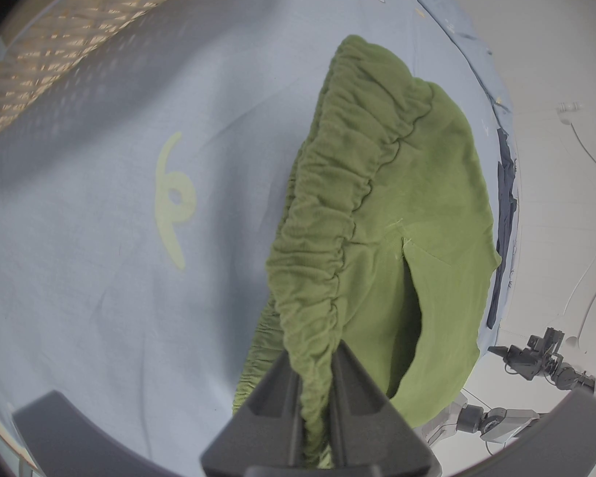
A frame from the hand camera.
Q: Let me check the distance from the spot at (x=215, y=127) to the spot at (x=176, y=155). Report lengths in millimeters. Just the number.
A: 22
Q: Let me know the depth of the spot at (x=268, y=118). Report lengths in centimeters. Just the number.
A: 8.8
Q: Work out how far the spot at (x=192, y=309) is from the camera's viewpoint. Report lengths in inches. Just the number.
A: 3.1
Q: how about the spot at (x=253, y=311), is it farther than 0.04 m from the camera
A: yes
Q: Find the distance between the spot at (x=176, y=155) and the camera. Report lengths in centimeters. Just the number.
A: 7.2
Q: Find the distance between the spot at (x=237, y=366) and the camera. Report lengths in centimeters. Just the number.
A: 8.7
